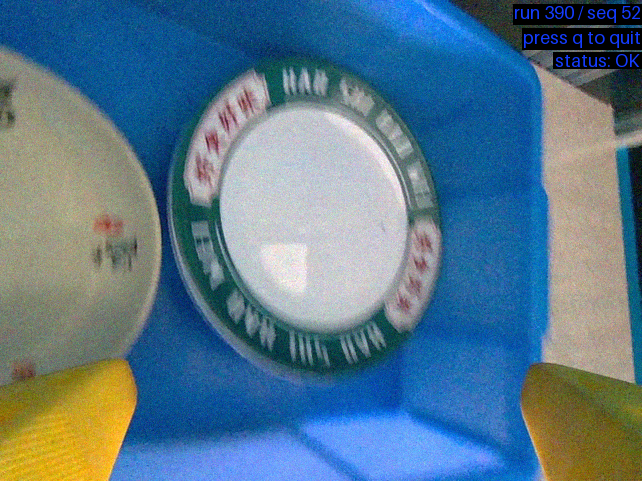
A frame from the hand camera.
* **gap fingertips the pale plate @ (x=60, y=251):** 14.0 cm
